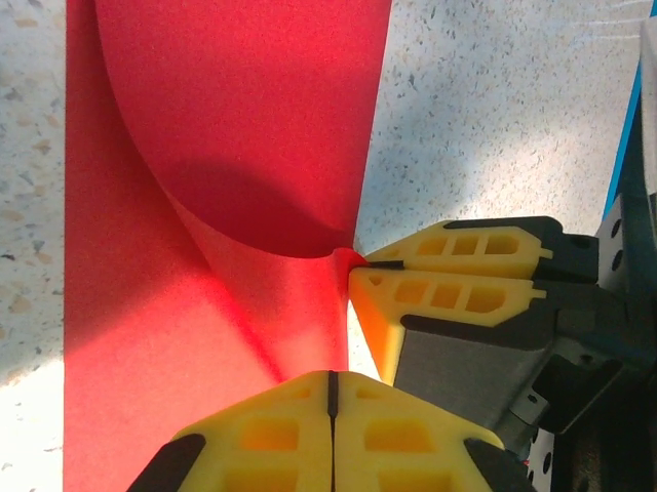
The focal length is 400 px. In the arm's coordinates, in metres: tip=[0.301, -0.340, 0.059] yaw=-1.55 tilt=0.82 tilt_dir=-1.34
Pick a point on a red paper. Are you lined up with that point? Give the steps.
Red paper: at (206, 299)
Spot straight below the gripper: (225, 322)
Gap right in the picture ≈ -0.005 m
Gap up in the picture ≈ 0.010 m
Picture right, in the arm's axes = (cos(yaw), sin(yaw)) = (cos(-1.55), sin(-1.55)) = (0.021, -1.000)
Picture up, in the arm's axes = (-sin(yaw), cos(yaw)) = (1.000, 0.021)
Move = gap right · picture right + gap up · picture up = -0.005 · (0.021, -1.000) + 0.010 · (1.000, 0.021) = (0.010, 0.005) m
Goal = tip + move = (0.301, -0.340) + (0.010, 0.005) = (0.311, -0.335) m
Distance to move = √(0.010² + 0.005²) = 0.011 m
Lined up (within 0.02 m)? 0.011 < 0.02, so yes
